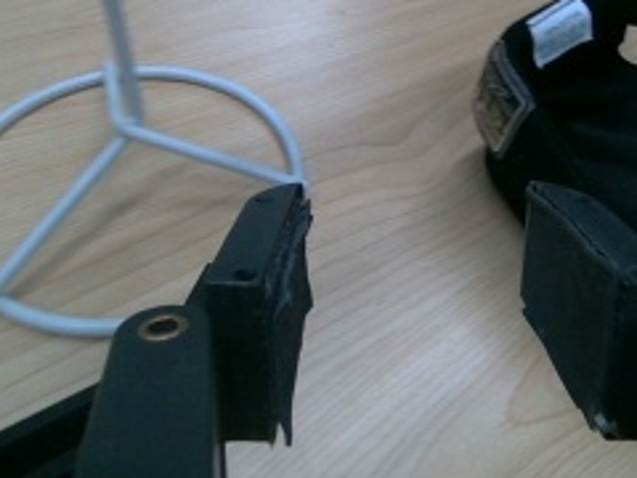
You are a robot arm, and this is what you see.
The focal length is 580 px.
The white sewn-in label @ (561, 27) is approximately 1.8cm in width.
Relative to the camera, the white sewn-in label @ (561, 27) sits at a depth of 21.2cm.
